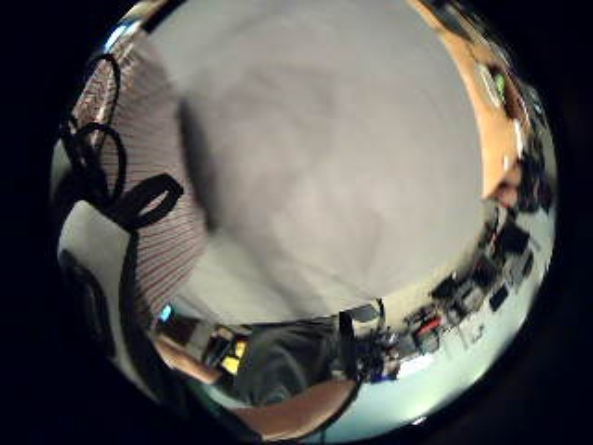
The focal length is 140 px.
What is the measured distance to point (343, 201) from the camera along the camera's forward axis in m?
0.195

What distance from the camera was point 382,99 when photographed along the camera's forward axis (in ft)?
0.508

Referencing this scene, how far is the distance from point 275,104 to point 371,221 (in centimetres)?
21.3

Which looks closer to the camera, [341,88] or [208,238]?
[341,88]

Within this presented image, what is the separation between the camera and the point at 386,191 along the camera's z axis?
0.195 metres

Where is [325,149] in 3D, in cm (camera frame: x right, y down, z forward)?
(3.3, -6.8, 17.3)

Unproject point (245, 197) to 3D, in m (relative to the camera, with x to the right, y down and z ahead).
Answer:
(-0.073, -0.007, 0.187)

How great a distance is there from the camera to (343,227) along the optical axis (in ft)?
0.679

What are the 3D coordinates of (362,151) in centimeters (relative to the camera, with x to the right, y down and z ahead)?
(8.4, -6.9, 17.6)

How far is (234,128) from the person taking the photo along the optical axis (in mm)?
156

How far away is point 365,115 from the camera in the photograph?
162 millimetres

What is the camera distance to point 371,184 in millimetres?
190

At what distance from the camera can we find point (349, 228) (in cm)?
20.8

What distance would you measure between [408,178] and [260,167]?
0.737ft

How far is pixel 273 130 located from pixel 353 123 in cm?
10.3

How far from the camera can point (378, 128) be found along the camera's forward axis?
16.8 centimetres

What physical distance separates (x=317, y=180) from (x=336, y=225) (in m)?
0.072

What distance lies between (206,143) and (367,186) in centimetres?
22.8

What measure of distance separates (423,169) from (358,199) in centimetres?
13.5

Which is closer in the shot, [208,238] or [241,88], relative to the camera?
[241,88]
